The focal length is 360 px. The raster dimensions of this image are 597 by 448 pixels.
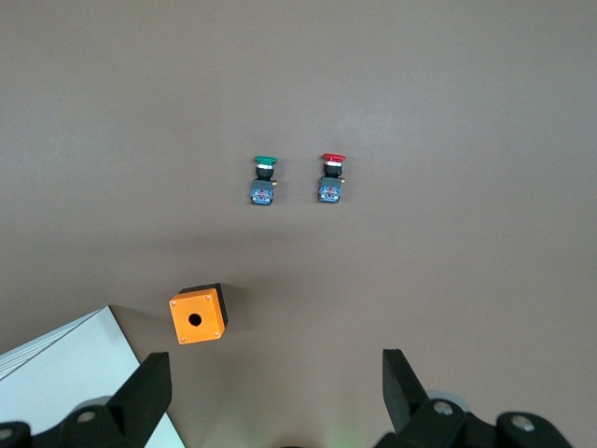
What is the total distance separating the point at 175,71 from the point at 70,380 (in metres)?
0.493

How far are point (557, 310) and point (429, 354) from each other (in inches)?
9.49

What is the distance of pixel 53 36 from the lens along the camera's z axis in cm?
58.7

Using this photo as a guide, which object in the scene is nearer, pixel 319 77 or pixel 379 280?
pixel 319 77

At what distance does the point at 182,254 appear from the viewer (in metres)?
0.639

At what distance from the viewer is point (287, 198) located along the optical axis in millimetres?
622

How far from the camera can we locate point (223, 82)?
0.594 metres

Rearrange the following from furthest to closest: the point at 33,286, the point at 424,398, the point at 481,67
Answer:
1. the point at 33,286
2. the point at 481,67
3. the point at 424,398

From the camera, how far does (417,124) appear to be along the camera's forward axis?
0.599 m

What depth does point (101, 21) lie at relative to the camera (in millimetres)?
582

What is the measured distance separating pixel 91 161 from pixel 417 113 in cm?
55.9

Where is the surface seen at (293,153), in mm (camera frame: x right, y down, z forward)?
(-12, -121, 610)

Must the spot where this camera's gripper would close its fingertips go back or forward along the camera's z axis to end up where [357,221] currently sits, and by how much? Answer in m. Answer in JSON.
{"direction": "forward", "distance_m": 0.462}

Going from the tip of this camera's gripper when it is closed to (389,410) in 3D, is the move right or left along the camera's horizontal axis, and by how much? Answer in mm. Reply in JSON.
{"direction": "right", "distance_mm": 45}

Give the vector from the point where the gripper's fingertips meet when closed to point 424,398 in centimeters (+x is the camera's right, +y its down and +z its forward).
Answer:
(5.0, -0.5, -5.0)

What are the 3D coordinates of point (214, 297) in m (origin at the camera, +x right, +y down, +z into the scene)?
(-0.144, 0.119, 0.600)

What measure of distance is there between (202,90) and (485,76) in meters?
0.465

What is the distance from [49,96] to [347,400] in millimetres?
753

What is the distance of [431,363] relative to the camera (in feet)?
2.177

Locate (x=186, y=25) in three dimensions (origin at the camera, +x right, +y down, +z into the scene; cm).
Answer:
(-18.6, -32.4, 58.1)

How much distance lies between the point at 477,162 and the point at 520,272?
211 millimetres

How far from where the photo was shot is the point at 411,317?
650 mm

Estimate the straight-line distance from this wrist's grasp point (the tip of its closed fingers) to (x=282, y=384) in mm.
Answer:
564

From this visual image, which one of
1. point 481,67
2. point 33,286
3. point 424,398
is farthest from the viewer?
point 33,286

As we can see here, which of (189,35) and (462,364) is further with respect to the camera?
(462,364)

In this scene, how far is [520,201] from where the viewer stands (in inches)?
24.22

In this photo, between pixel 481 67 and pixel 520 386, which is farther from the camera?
pixel 520 386
